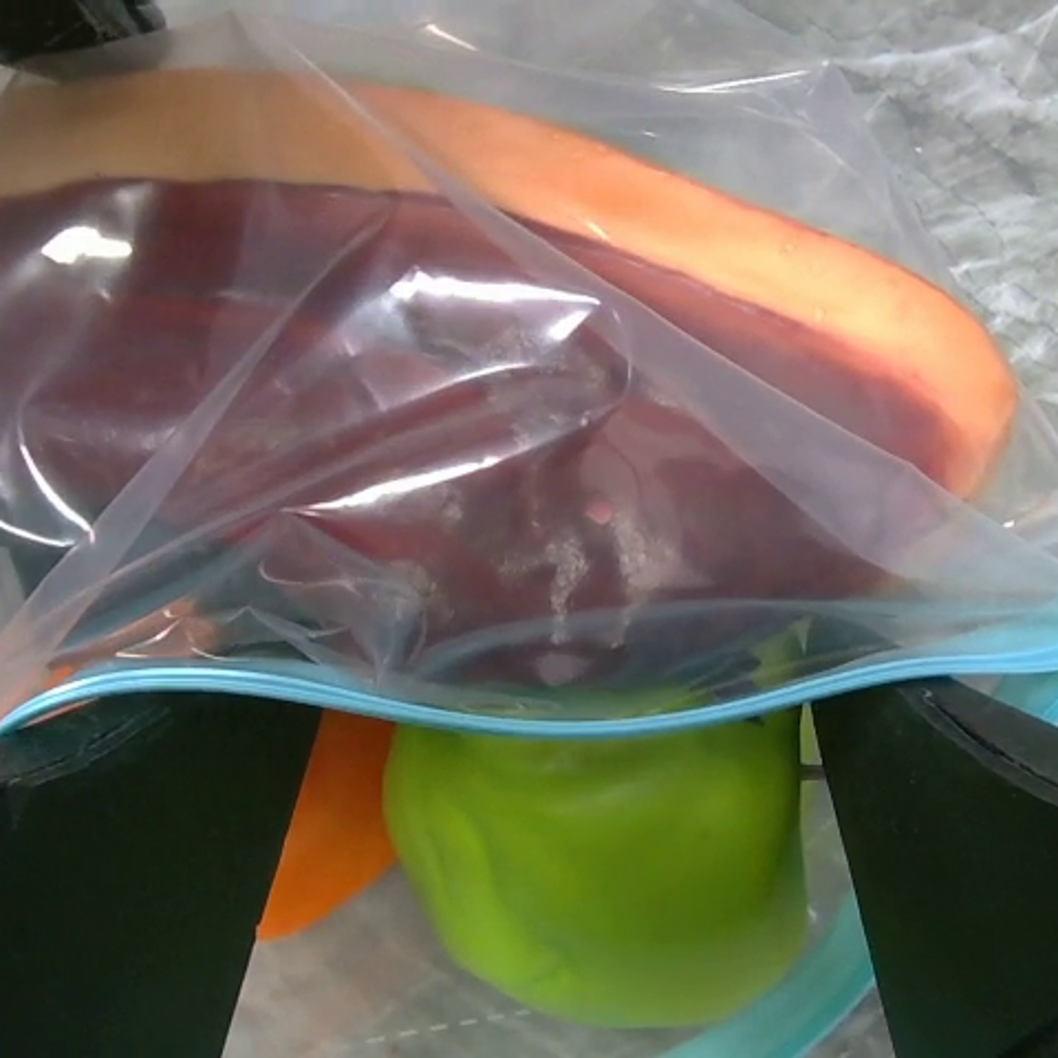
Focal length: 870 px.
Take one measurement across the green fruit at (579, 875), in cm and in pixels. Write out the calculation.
Physical size ~ 6.0 cm
Edge pixels: (414, 883), (801, 865)
Apparent size = sqrt((801 - 414)**2 + (883 - 865)**2) = 387 px
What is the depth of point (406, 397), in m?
0.125
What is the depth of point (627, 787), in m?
0.121
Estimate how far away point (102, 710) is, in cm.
9.7
